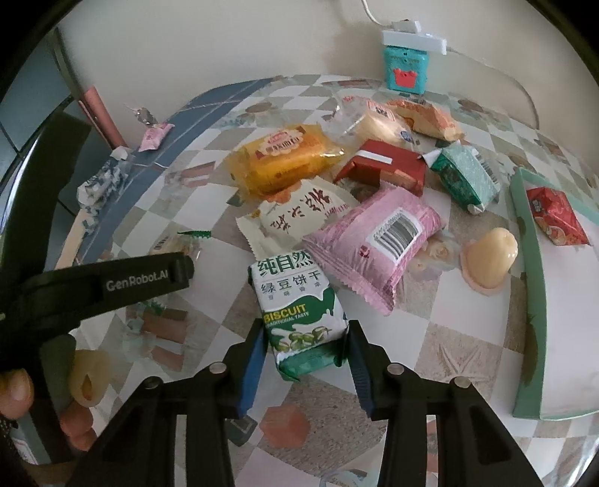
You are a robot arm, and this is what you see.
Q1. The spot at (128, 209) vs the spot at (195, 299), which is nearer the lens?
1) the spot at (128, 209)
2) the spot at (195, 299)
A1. 2

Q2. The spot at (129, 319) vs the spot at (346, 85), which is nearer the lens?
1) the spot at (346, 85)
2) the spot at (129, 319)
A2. 2

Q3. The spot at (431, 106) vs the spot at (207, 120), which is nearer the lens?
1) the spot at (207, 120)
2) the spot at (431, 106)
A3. 2

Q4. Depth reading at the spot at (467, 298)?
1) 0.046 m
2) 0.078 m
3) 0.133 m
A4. 3

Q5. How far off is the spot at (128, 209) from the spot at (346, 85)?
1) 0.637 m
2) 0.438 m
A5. 2

